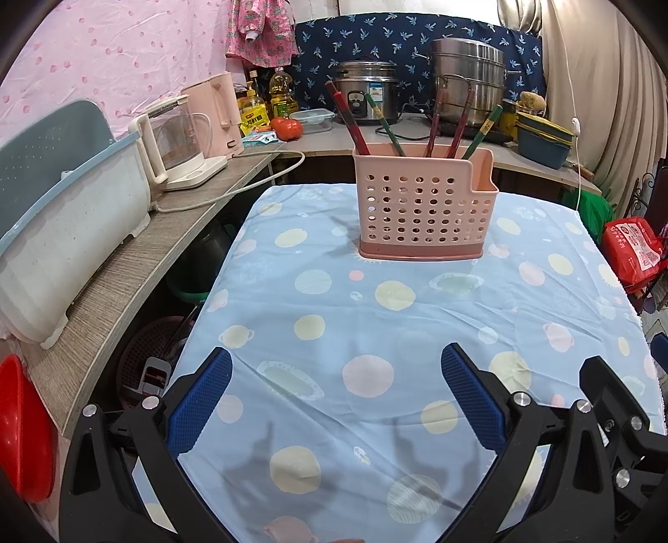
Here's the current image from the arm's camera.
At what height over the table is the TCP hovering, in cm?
12.1 centimetres
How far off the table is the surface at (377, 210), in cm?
7.3 centimetres
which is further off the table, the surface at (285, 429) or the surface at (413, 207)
the surface at (413, 207)
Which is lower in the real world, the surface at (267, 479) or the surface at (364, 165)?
the surface at (267, 479)
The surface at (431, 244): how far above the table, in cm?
2.5 centimetres
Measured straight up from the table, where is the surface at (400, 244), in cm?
2.3 centimetres
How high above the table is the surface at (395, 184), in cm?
11.0 centimetres
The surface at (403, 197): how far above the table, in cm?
9.3 centimetres
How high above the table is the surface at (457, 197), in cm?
9.6 centimetres
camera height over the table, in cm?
23.5 centimetres
